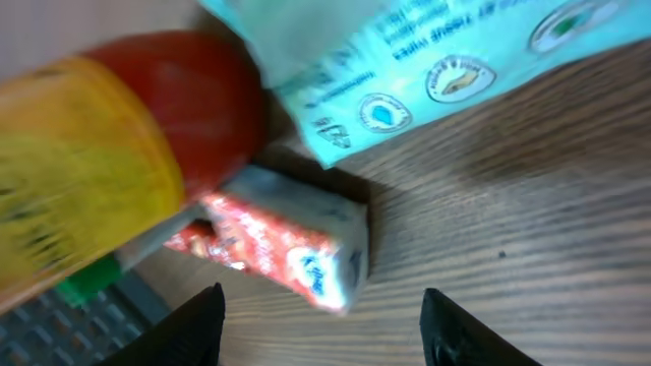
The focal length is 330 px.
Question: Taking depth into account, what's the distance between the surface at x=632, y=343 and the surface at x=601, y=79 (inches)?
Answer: 3.4

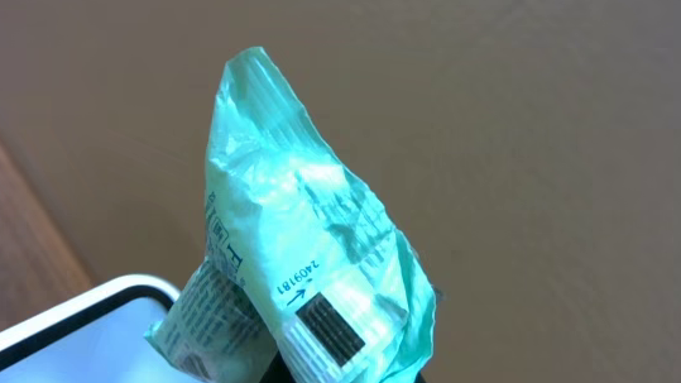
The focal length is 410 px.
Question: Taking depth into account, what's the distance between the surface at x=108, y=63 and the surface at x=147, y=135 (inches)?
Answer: 2.4

